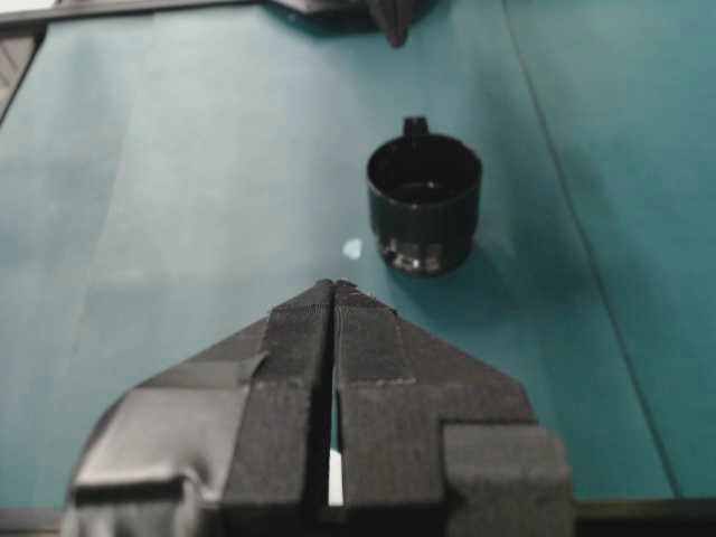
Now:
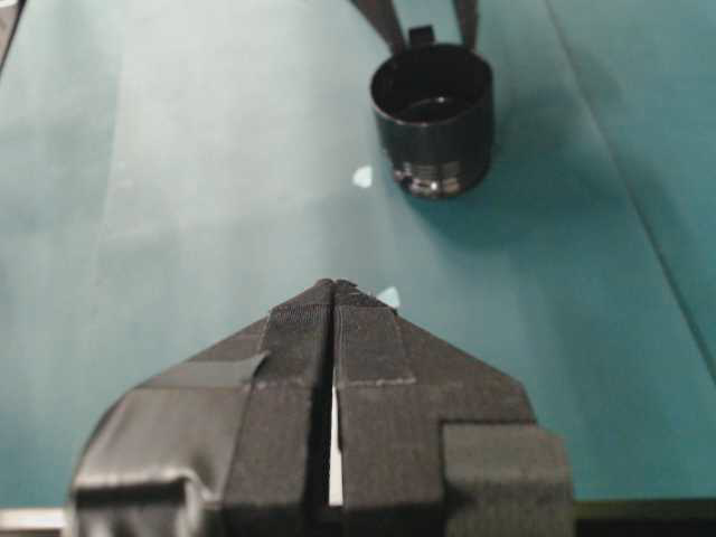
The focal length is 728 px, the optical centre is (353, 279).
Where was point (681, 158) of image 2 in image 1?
[649, 266]
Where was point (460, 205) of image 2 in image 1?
[439, 284]
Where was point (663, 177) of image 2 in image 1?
[631, 281]
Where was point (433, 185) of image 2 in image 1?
[415, 262]
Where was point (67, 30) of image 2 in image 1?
[80, 76]
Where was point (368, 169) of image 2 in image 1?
[358, 242]
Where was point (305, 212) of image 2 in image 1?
[293, 274]
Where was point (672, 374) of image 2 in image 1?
[627, 466]
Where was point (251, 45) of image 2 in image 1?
[256, 113]
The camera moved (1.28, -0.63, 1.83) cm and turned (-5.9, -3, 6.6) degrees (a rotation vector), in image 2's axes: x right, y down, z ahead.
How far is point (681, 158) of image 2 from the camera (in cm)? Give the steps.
In image 1: (649, 266)
Lens distortion: small
With the camera's turn undone = (649, 266) rotated by (5.9, 3, -6.6) degrees = (690, 152)
Shift in x = 690 − 681 = 9 px, too small to triangulate
Estimated depth ≈ 43.2 cm
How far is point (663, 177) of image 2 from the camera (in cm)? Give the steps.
In image 1: (631, 281)
Lens distortion: small
With the camera's turn undone = (631, 281) rotated by (5.9, 3, -6.6) degrees = (672, 170)
Shift in x = 672 − 663 = 9 px, too small to triangulate
Estimated depth ≈ 42.6 cm
